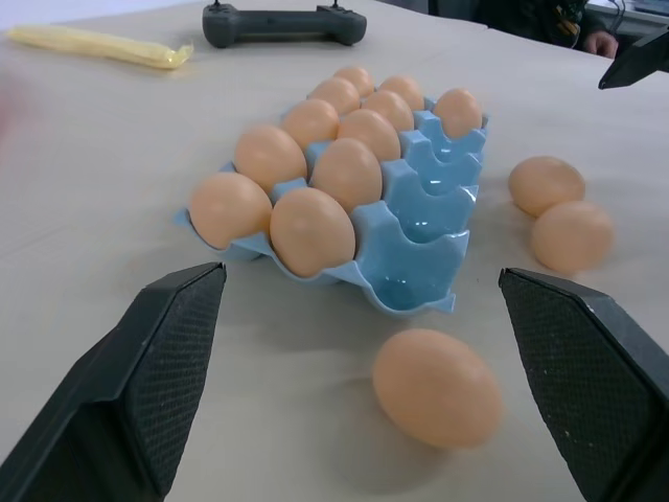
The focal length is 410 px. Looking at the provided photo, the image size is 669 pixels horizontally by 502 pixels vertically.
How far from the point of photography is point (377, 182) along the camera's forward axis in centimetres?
22.6

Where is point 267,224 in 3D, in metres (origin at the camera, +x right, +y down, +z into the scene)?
(-0.033, -0.014, 0.201)

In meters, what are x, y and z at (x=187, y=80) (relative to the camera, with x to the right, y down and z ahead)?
(-0.152, -0.180, 0.426)

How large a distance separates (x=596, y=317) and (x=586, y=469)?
2.6cm

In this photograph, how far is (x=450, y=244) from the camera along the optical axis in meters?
0.203

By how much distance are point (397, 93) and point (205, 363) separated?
28.7 centimetres

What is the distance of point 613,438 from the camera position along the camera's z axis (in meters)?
0.063

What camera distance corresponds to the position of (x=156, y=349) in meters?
0.065

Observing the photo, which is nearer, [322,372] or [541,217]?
[322,372]

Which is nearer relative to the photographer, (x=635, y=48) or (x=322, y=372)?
(x=322, y=372)

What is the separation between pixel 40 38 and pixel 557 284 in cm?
59.5

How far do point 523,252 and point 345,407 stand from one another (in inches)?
5.95

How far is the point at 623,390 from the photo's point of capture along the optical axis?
6.2 cm

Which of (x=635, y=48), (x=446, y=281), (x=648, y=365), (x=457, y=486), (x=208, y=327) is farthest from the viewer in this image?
(x=635, y=48)

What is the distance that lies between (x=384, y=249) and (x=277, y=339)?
6.7cm

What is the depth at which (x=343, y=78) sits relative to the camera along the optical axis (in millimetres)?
309

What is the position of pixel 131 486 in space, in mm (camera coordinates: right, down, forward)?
(-30, 35, 61)

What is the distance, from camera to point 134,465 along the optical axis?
0.061m

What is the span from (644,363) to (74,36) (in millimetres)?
588

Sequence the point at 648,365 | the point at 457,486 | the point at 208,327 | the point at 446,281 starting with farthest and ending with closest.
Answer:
the point at 446,281 → the point at 457,486 → the point at 208,327 → the point at 648,365

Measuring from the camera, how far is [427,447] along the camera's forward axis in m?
0.151

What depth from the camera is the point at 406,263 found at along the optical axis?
20.7 centimetres

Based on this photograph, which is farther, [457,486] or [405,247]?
[405,247]
